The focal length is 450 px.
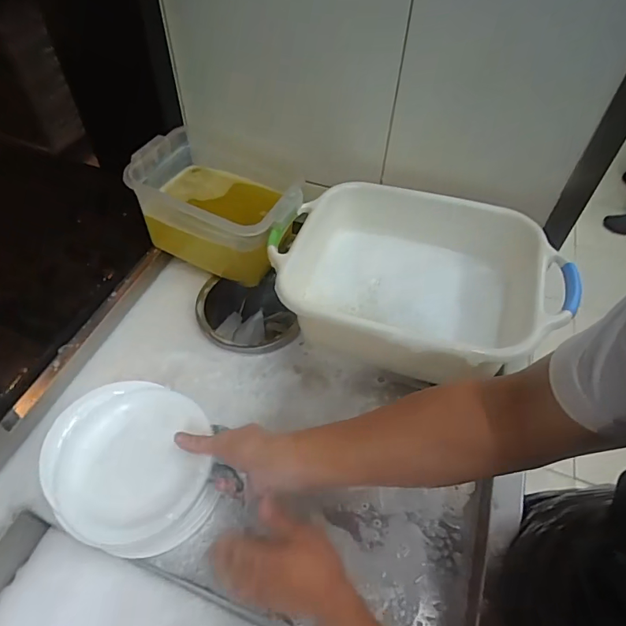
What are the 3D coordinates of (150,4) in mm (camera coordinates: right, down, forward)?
(-235, -446, 658)

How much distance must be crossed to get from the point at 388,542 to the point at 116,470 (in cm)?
35.4

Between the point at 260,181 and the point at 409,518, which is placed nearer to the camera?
the point at 409,518

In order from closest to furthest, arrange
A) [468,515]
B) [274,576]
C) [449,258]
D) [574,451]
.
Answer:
[574,451] < [274,576] < [468,515] < [449,258]

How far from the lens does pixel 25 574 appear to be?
0.614 meters

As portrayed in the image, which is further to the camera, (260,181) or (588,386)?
(260,181)

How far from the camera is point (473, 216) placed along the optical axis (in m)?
0.775

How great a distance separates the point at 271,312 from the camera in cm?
102.2

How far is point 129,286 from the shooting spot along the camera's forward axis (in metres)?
0.798

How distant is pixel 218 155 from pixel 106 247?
0.959ft

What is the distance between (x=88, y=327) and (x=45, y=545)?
32.0 centimetres

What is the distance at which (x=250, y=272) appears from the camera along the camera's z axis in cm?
80.9

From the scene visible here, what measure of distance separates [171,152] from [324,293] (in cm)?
37.3

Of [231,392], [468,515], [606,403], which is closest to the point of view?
[606,403]

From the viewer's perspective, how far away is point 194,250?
2.642ft

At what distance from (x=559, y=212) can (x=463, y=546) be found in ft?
1.730

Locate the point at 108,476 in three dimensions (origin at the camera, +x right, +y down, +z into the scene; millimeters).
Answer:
(-248, 199, 552)

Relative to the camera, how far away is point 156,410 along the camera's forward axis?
0.609 meters

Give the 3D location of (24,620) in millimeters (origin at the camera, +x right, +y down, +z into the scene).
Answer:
(-372, 397, 586)

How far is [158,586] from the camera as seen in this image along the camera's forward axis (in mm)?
618

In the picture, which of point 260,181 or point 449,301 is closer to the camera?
point 449,301

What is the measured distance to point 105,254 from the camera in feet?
2.963

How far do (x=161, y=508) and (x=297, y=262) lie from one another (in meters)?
0.389
